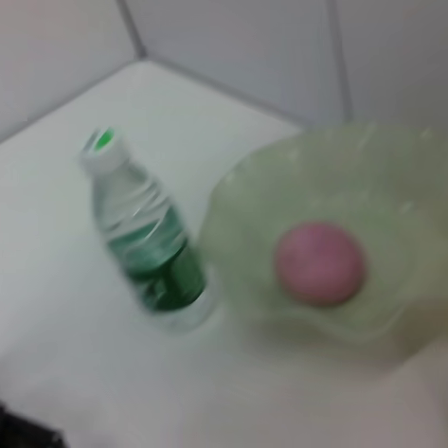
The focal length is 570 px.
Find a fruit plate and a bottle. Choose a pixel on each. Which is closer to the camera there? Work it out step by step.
Fruit plate: pixel (376, 181), depth: about 47.7 cm
Bottle: pixel (143, 242), depth: about 39.0 cm
Compare the depths: 39.0 < 47.7
Closer: bottle
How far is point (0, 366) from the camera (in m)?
0.494
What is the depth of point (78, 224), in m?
0.601
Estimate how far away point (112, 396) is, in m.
0.434
